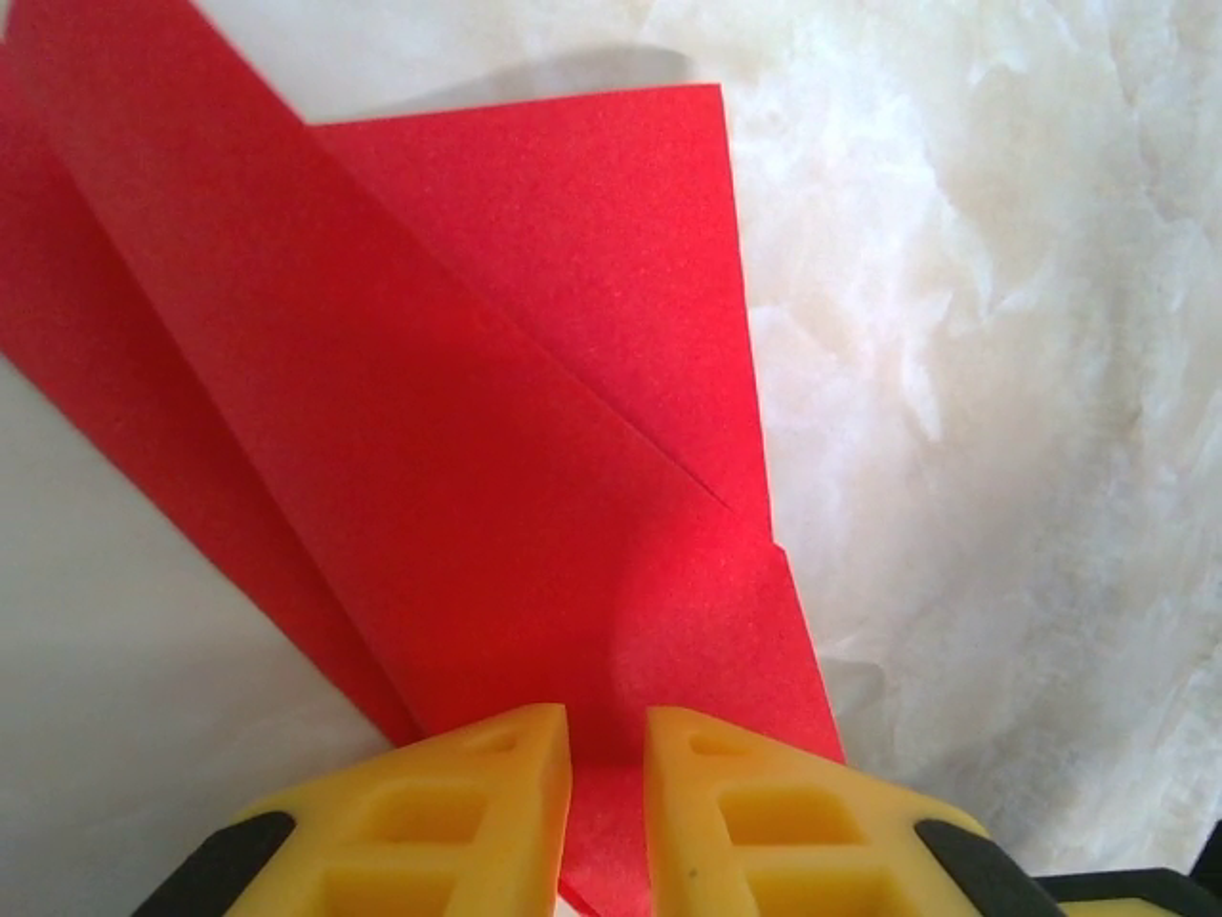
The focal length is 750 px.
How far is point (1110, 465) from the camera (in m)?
0.17
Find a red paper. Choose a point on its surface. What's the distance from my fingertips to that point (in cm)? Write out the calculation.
Where the fingertips would meet: pixel (605, 739), depth ≈ 9.4 cm
Red paper: pixel (455, 392), depth ≈ 7.5 cm
Ahead = object depth - fingertip depth = 7.5 - 9.4 = -1.9 cm
Right of the fingertips ≈ -1.5 cm
Down from the fingertips ≈ -4.1 cm
Straight-line distance = √(ahead² + right² + down²) = √((-1.9)² + (-1.5)² + (-4.1)²) = 4.8 cm
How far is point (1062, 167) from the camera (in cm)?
14.0
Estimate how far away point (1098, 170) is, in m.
0.15
